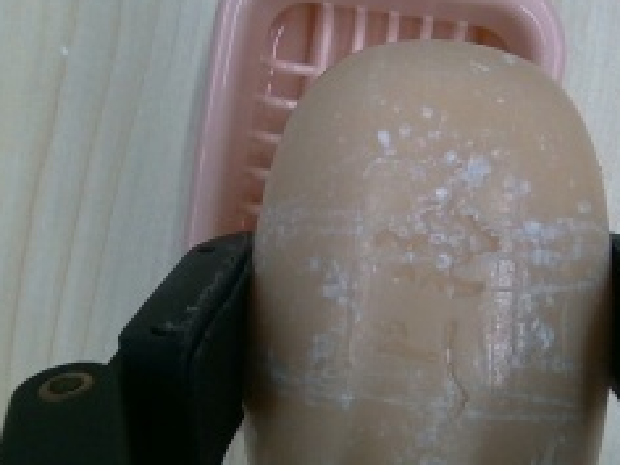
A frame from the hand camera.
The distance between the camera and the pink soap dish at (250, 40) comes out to 14.7 cm.
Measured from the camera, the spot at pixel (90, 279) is 18.7 cm away.
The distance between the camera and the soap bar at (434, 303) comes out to 7.1 cm.
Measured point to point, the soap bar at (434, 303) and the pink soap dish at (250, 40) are 10.0 cm apart.
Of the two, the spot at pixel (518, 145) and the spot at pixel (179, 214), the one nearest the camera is the spot at pixel (518, 145).
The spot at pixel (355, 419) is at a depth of 7.1 cm.
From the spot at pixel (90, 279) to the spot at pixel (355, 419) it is 13.8 cm.
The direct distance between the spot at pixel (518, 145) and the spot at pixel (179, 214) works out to 12.5 cm.
